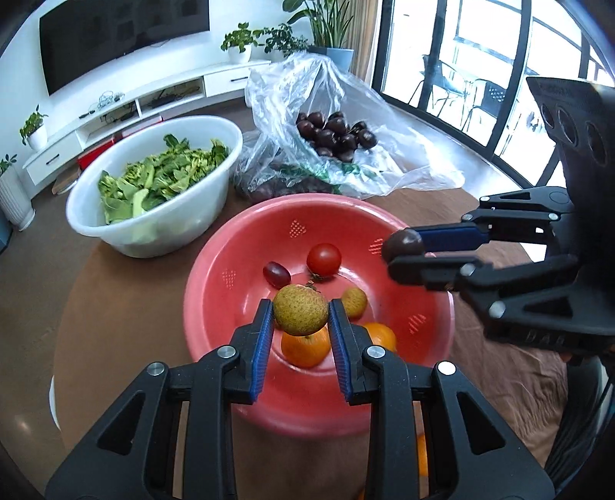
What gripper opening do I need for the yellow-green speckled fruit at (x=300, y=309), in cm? approximately 2.7 cm
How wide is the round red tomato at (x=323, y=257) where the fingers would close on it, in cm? approximately 3.1 cm
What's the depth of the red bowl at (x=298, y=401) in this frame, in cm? approximately 13.1 cm
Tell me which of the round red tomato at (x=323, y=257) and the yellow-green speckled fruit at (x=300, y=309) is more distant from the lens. the round red tomato
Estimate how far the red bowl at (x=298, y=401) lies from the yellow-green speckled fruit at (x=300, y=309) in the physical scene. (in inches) approximately 3.0 in
